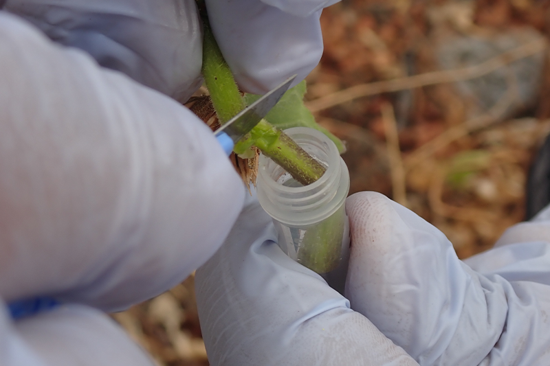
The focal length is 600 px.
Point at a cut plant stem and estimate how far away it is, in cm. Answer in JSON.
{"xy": [261, 131], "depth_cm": 8.1}
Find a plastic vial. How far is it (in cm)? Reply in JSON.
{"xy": [309, 205], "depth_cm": 8.3}
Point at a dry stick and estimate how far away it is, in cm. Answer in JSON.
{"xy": [427, 77], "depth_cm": 19.9}
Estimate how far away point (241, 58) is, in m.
0.08
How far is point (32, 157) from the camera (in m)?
0.06
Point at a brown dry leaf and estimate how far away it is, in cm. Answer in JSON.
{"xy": [214, 124], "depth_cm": 8.9}
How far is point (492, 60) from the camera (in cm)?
20.4
